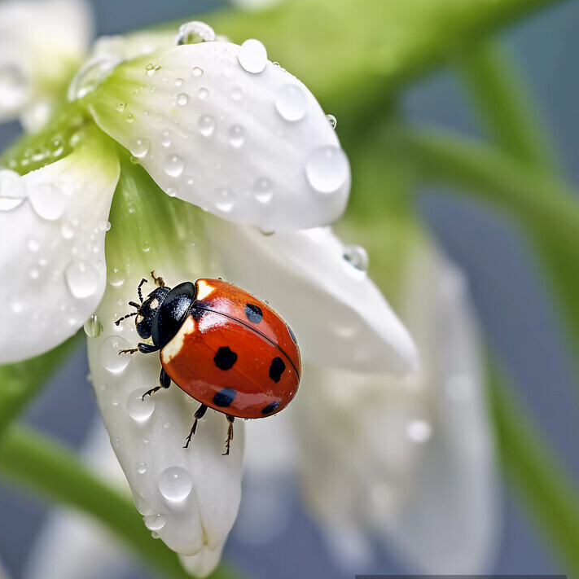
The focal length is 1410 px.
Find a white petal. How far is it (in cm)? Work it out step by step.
Position in the image: (408, 440)
Edge pixels: (403, 561), (423, 251)
Span in pixels = √((423 − 403)² + (561 − 251)²) = 311 px
True span ≈ 1.9 cm
Distance = focal length × true span ÷ span in pixels = 1410 × 1.9 ÷ 311 = 8.6 cm
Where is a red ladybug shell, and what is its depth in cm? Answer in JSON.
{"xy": [233, 353], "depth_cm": 6.1}
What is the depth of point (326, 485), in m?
0.087
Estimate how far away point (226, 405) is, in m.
0.059
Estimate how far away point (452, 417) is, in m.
0.085
